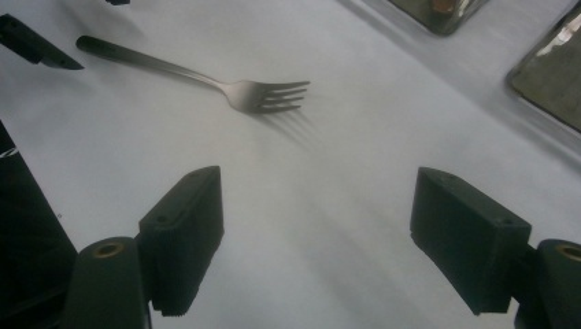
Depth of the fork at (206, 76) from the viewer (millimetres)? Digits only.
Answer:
210
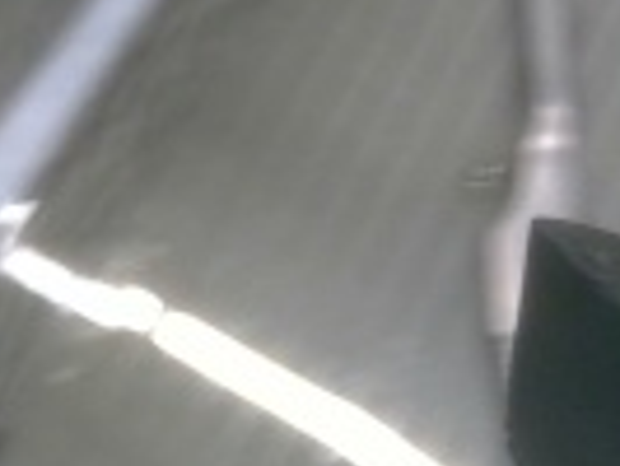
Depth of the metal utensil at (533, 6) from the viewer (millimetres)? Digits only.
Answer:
286
